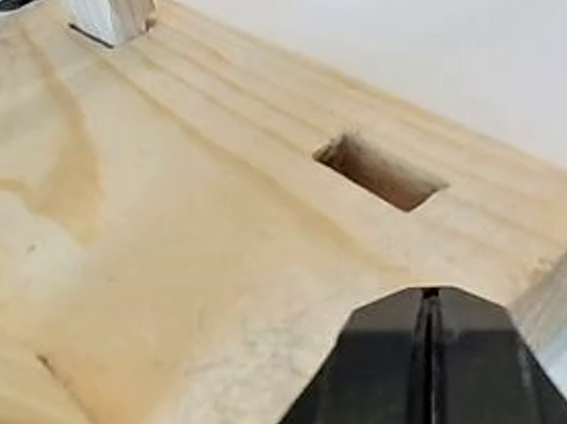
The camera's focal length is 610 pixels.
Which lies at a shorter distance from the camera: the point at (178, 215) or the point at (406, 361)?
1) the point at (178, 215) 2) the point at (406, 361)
2
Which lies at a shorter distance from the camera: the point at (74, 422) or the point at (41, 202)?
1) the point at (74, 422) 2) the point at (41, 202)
1
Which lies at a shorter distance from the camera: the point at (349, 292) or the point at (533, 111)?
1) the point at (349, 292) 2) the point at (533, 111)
1
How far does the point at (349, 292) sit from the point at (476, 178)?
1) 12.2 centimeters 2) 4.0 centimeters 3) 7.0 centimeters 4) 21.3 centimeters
2
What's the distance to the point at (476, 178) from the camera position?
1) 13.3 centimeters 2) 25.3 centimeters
1
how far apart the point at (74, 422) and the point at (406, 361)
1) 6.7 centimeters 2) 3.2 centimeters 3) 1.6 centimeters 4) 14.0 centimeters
1
